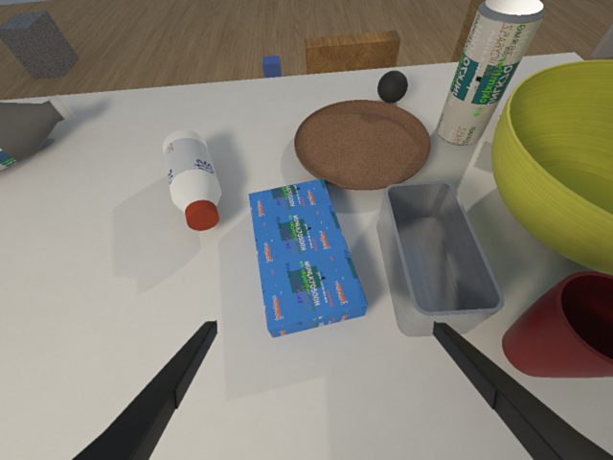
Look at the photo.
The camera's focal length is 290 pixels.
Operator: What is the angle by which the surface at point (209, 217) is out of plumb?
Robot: 0°
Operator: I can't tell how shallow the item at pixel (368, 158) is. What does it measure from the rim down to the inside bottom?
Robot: 0.4 inches
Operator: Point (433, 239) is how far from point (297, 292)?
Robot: 5.6 inches
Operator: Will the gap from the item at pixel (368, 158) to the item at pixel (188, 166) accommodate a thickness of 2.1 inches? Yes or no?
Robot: yes
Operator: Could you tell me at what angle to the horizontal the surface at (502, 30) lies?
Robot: 90°
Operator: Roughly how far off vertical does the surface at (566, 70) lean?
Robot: 1°
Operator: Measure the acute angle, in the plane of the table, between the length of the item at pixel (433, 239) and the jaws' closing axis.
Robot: 88°
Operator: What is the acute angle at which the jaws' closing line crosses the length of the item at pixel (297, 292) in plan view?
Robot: 78°
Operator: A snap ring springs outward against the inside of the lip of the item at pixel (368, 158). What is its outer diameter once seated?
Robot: 6.2 inches
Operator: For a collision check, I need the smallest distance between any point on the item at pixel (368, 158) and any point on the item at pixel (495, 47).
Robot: 0.7 inches
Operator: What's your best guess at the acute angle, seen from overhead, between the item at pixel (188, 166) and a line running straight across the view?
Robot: 68°
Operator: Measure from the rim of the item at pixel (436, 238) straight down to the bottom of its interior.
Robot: 1.9 inches
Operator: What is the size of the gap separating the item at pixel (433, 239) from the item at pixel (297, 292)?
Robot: 1.0 inches
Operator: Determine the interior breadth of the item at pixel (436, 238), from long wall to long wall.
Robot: 2.1 inches
